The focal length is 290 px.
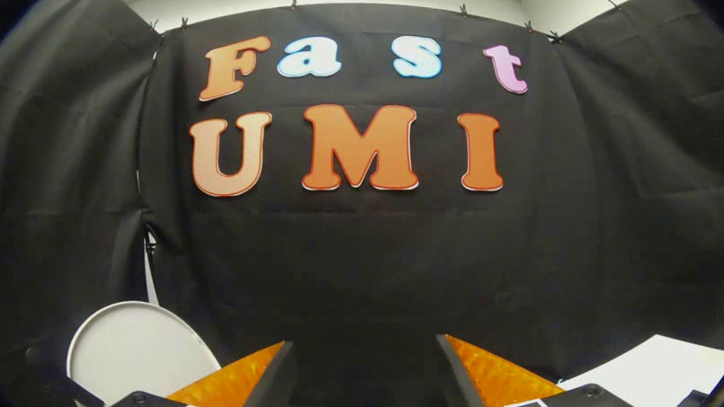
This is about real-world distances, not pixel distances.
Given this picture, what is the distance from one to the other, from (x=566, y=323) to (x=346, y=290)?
38.40 inches

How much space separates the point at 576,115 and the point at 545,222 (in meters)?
0.618

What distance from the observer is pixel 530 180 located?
103.7 cm

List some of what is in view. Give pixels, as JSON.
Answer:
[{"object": "round white toilet lid", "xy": [138, 350]}]

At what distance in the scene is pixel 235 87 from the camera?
1037 millimetres

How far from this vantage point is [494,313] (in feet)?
3.236

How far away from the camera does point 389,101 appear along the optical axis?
3.420ft

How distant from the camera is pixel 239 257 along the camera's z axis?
3.326 feet

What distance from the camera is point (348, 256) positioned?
39.07 inches

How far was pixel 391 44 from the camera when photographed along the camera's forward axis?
3.593 ft

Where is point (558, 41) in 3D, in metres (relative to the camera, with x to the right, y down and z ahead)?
(1.073, -1.077, 1.124)

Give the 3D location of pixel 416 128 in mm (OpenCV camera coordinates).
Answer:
(198, -315, 1034)

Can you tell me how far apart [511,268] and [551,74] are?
1.104 m

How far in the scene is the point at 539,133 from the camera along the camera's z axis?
106.3cm

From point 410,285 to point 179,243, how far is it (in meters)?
0.954
